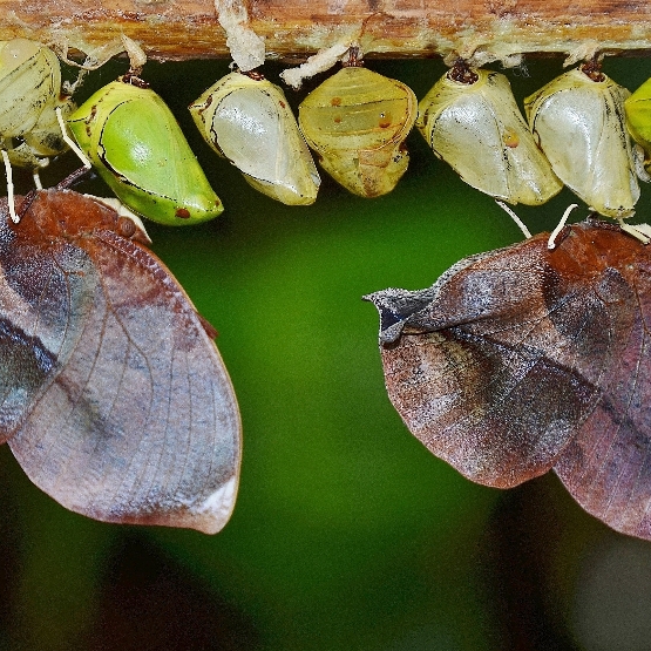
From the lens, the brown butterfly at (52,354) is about 158 mm away.
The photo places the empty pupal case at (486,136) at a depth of 158 mm.
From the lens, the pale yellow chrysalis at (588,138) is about 157 mm away.
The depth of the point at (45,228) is 158 mm.
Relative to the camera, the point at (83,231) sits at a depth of 157 mm.
